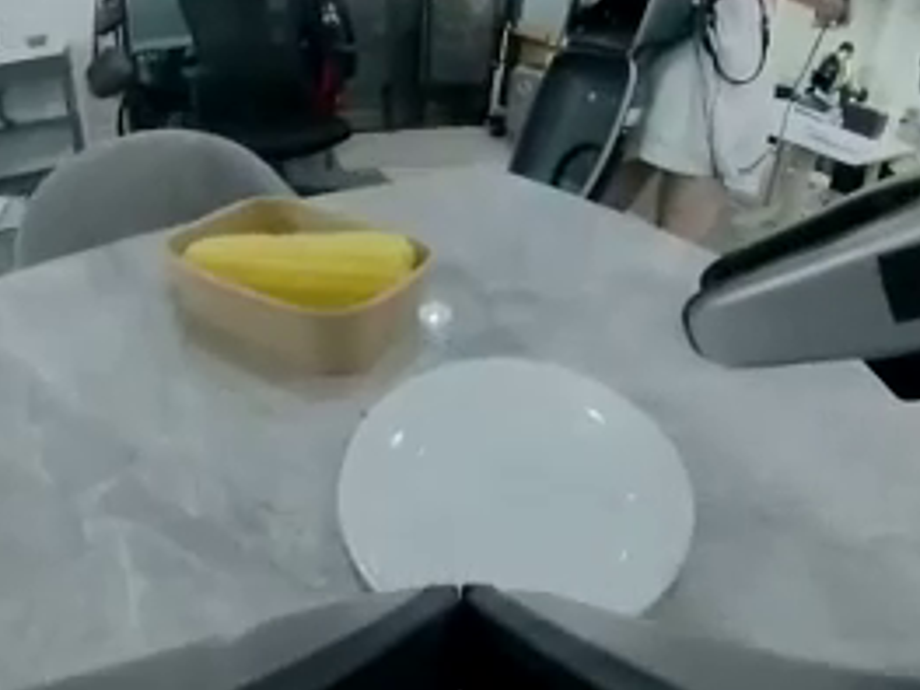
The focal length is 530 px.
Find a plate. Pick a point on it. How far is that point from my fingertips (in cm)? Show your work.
Where the fingertips would meet: pixel (489, 576), depth ≈ 11.0 cm
Plate: pixel (519, 481), depth ≈ 24.8 cm
Ahead = object depth − fingertip depth = 24.8 − 11.0 = 13.8 cm
Right of the fingertips ≈ 2.4 cm
Down from the fingertips ≈ 1.8 cm
Total distance = √(ahead² + right² + down²) = √(13.8² + 2.4² + 1.8²) = 14.1 cm
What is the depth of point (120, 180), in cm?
47.3
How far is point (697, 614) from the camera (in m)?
0.197
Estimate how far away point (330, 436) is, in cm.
26.6
